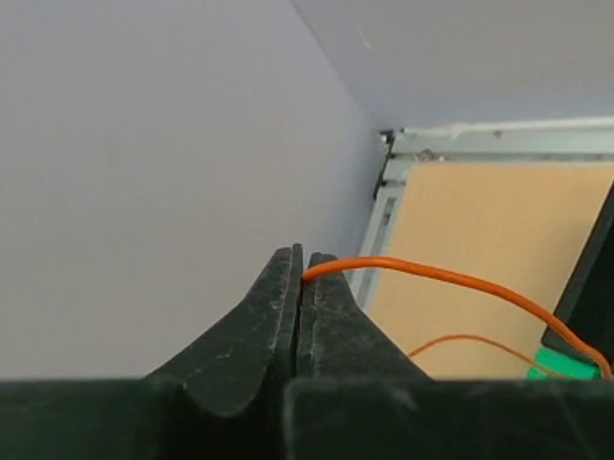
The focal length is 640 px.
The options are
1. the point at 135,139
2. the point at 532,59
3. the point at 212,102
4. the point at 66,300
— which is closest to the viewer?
the point at 66,300

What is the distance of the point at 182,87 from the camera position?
40.0 centimetres

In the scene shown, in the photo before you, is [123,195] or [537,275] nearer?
[123,195]

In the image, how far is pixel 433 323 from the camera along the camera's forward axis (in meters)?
0.469

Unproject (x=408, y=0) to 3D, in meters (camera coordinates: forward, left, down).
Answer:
(0.445, -0.072, -0.163)

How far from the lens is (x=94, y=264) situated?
35.5 centimetres

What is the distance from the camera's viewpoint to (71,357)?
347 mm

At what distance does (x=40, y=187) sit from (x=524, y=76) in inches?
13.72

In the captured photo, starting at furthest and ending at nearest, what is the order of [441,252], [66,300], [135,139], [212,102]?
1. [441,252]
2. [212,102]
3. [135,139]
4. [66,300]

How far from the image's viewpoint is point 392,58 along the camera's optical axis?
0.507m

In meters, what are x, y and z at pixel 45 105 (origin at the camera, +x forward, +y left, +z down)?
(0.325, 0.132, -0.063)

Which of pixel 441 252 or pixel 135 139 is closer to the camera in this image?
pixel 135 139

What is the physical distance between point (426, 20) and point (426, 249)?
175mm

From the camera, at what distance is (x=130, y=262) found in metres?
0.376

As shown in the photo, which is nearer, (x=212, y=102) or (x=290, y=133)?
(x=212, y=102)

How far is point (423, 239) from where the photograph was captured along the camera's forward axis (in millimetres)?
509

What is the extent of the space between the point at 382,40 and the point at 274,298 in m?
0.419

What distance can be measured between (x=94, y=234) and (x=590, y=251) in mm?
277

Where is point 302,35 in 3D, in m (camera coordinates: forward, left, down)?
(0.500, 0.004, -0.155)

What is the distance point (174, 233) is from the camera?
0.402 meters

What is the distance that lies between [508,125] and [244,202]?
23.8cm

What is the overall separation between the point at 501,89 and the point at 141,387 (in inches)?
19.85

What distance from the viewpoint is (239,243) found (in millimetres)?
451
